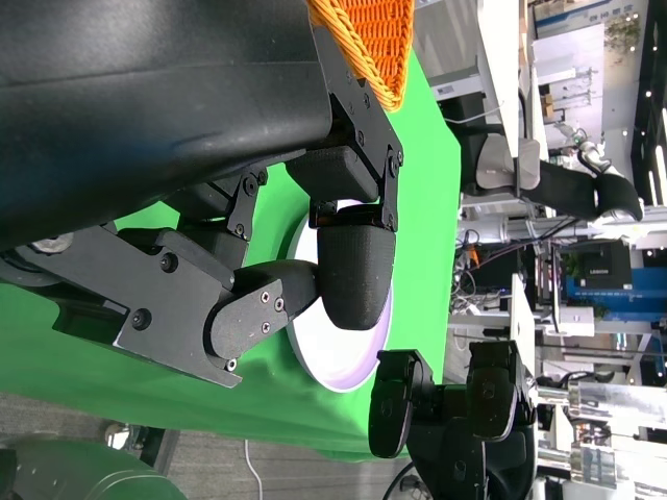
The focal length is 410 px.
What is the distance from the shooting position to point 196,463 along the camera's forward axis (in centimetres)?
103.7

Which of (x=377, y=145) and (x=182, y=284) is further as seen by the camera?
(x=377, y=145)

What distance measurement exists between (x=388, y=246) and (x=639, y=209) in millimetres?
2328

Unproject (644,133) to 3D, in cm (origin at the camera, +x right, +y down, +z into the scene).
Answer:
(325.8, -125.5, 434.0)

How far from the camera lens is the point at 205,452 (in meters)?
1.065

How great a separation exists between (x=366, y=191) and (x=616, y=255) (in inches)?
134.61

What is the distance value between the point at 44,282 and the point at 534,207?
3.051m

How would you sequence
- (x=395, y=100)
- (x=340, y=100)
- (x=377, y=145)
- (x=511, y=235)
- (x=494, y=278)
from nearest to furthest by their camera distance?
(x=340, y=100)
(x=377, y=145)
(x=395, y=100)
(x=511, y=235)
(x=494, y=278)

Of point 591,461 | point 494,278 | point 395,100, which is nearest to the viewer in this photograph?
point 395,100

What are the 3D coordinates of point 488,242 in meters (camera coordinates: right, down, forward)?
(0.987, -0.057, 2.745)

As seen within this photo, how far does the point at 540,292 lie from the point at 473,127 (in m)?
2.037

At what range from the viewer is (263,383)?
1.126 feet

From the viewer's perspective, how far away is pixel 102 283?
70 mm

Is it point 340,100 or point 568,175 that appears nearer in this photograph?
point 340,100

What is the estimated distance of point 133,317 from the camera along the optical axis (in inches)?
3.07

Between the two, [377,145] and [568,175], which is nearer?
[377,145]

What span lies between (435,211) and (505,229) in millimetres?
2213

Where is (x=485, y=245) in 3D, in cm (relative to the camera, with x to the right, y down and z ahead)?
(105.6, -4.0, 300.2)

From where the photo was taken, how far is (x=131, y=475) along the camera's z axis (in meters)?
0.383

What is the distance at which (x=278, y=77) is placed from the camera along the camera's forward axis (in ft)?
0.239

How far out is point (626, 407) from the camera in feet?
4.246

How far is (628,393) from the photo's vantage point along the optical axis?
1.311m

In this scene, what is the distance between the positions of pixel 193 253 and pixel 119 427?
0.962 m
